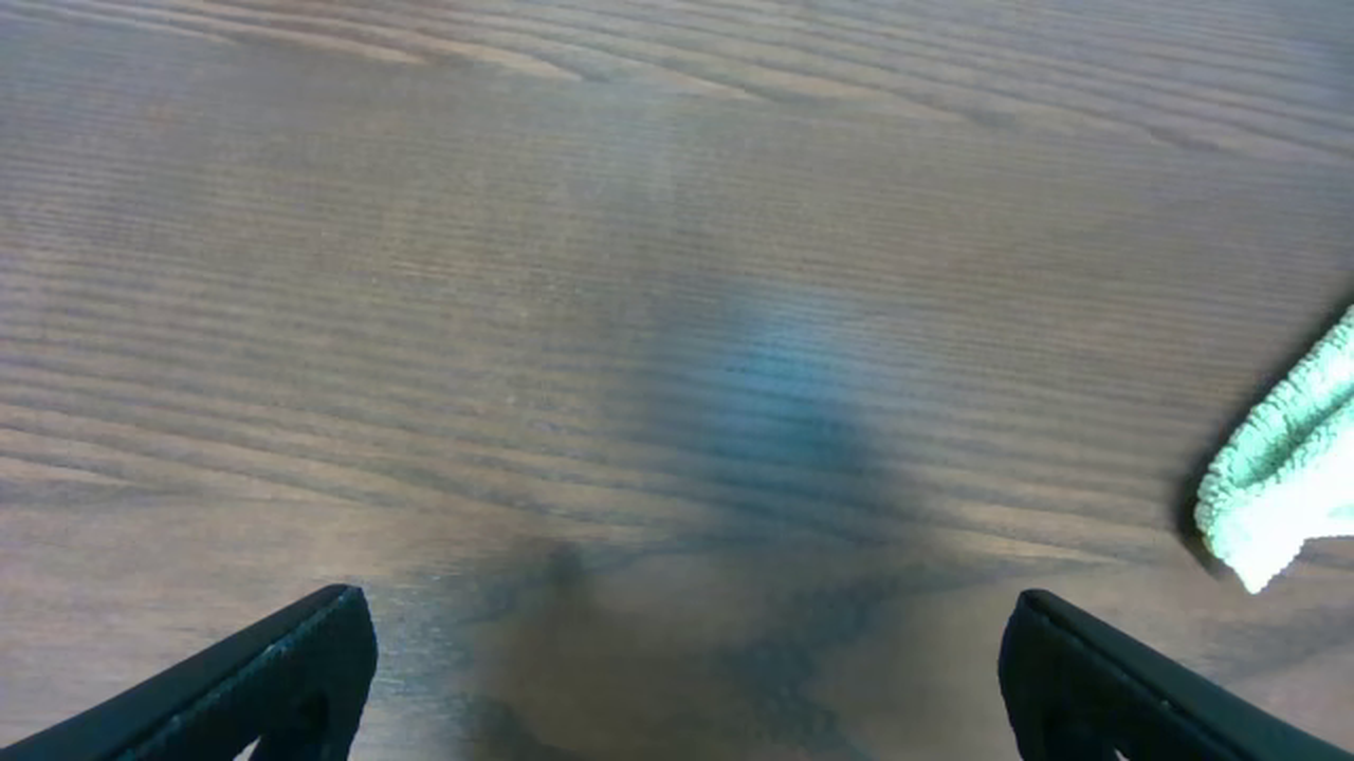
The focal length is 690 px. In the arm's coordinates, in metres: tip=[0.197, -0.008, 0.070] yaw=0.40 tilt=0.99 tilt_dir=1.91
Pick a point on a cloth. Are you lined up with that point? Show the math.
Cloth: pixel (1276, 489)
Spot straight below the gripper: (643, 691)
Offset right in the image ≈ 0.191 m
Offset up in the image ≈ 0.059 m
Image right, in the arm's axes = (cos(yaw), sin(yaw)) = (cos(0.40), sin(0.40)) = (0.921, 0.389)
Image up, in the arm's axes = (-sin(yaw), cos(yaw)) = (-0.389, 0.921)
Move = offset right * image right + offset up * image up = 0.191 * (0.921, 0.389) + 0.059 * (-0.389, 0.921) = (0.153, 0.129) m
New position = tip + move = (0.197, -0.008) + (0.153, 0.129) = (0.350, 0.121) m
Length of the move = sqrt(0.153^2 + 0.129^2) = 0.200 m
Lined up (within 0.02 m)? 0.200 >= 0.02, so no
